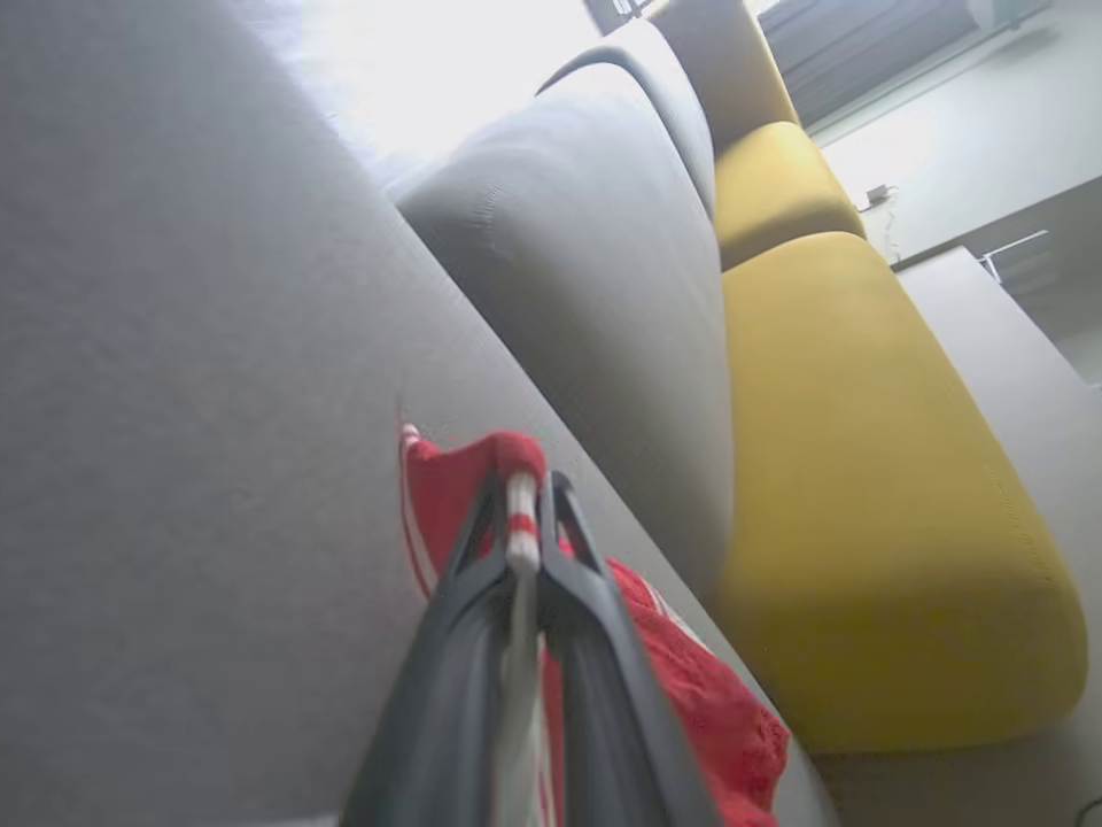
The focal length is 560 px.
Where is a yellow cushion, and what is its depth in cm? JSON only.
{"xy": [902, 616], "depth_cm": 63.8}
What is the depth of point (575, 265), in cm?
57.3
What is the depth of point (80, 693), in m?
0.140
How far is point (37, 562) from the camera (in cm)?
14.2
